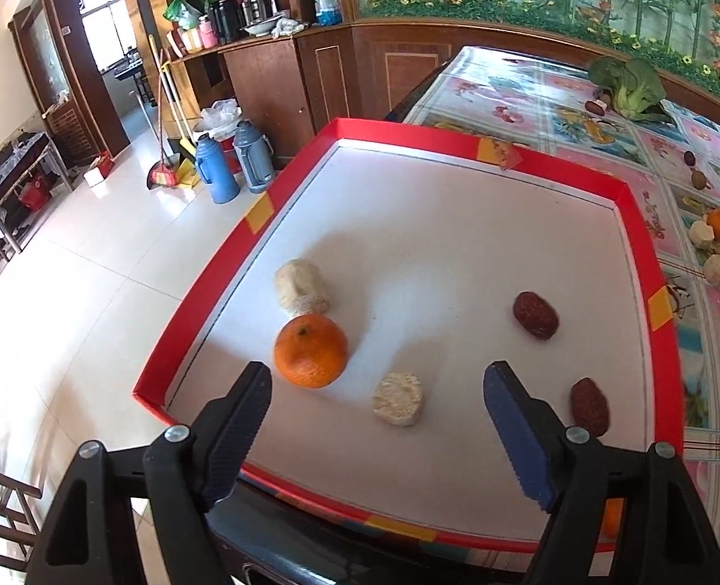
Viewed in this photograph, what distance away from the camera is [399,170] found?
0.248 m

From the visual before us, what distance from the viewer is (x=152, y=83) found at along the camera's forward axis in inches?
56.14

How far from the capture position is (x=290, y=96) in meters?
1.265

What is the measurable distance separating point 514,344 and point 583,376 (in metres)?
0.043

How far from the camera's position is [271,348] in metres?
0.167

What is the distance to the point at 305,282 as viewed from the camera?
160 mm

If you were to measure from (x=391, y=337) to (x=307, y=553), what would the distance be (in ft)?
0.367

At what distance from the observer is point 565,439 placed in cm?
6.6

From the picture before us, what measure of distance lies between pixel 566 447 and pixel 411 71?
1.427 metres

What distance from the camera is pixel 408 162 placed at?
254 mm

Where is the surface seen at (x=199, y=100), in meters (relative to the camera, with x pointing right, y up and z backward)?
(-0.925, 1.070, -1.520)

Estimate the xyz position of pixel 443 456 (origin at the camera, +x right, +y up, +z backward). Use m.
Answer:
(0.035, -0.071, -0.130)

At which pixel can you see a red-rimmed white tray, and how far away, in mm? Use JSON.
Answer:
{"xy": [647, 269], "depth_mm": 158}

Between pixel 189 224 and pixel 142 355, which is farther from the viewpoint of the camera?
pixel 189 224

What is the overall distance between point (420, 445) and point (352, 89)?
1.499 meters

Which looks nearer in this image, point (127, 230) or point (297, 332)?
point (297, 332)

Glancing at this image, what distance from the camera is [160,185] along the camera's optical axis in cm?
180.6
